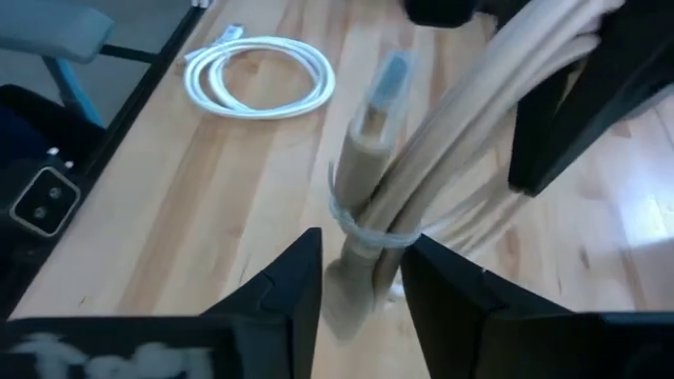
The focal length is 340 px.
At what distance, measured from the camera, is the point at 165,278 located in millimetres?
270

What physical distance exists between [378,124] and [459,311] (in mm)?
44

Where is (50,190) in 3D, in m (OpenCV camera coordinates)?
(-0.218, 0.002, 0.258)

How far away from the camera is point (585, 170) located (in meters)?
0.36

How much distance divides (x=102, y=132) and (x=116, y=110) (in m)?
0.03

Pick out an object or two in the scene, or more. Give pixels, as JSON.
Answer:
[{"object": "plug", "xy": [381, 84]}]

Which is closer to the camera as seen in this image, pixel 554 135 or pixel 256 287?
pixel 256 287

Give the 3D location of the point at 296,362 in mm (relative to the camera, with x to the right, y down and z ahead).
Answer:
(-8, 33, 65)

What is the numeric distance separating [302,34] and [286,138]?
6.79 inches

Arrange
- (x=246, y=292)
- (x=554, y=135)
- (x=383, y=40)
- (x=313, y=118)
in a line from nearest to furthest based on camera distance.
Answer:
(x=246, y=292) < (x=554, y=135) < (x=313, y=118) < (x=383, y=40)

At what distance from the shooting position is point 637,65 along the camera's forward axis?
10.0 centimetres

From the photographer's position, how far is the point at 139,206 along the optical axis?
299 millimetres

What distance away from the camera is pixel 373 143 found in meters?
0.08

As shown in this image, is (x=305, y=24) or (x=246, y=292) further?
(x=305, y=24)

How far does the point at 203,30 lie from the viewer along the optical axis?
42.8 centimetres

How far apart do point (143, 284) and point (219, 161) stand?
12.6cm

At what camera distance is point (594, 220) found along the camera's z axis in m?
0.33

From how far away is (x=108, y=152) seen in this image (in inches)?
12.71
